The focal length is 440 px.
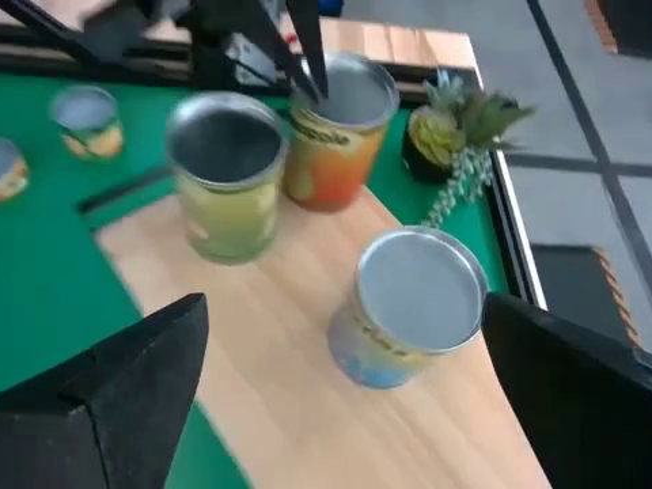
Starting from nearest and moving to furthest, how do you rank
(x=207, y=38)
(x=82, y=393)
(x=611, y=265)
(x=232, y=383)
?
1. (x=82, y=393)
2. (x=232, y=383)
3. (x=207, y=38)
4. (x=611, y=265)

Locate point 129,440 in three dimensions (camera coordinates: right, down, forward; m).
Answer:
(-0.030, 0.030, 0.067)

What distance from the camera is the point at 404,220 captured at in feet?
1.768

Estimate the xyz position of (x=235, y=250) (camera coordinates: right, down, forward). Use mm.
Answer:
(-62, 4, 304)

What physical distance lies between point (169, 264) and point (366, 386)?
16.1 cm

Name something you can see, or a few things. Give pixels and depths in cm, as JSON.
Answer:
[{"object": "orange-labelled can", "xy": [338, 129], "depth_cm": 27.0}, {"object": "small potted plant", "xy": [454, 129], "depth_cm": 51.8}]

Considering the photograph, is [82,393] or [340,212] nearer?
[82,393]

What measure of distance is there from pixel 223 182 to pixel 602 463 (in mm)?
208

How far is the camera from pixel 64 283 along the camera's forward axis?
0.442 m

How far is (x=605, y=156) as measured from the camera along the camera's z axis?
1.884m

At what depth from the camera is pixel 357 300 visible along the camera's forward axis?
0.225 m

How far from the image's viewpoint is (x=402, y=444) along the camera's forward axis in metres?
0.278

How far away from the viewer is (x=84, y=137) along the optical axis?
0.482m

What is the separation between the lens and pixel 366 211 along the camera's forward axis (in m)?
0.361

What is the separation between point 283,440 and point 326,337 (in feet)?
0.236

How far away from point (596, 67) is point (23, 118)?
8.195 feet

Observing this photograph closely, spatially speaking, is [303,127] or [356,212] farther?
[356,212]

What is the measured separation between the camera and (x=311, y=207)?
0.346 meters
